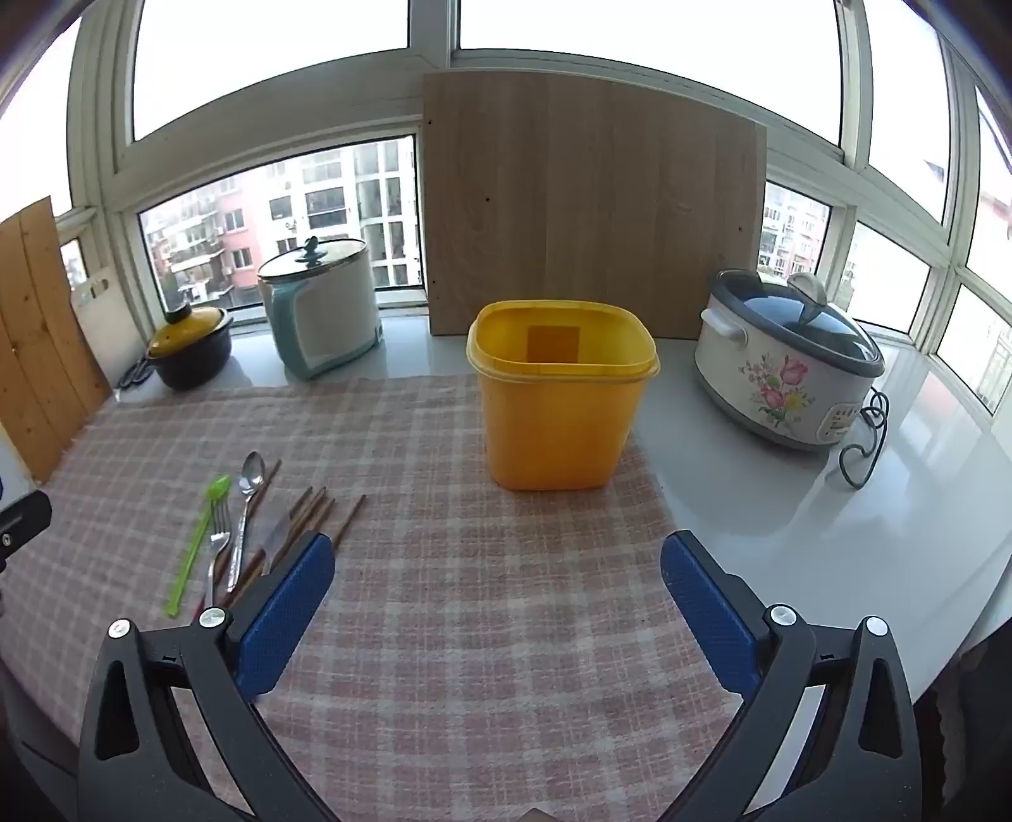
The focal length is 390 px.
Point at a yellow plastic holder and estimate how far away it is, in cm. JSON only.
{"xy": [563, 369], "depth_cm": 25.5}
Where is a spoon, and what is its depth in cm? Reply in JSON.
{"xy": [251, 478], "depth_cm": 34.8}
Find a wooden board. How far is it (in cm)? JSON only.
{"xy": [563, 186], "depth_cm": 47.1}
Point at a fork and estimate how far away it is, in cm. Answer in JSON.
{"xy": [219, 518], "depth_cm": 31.0}
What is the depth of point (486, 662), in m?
0.233
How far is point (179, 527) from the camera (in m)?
0.295
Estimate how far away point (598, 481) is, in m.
0.347
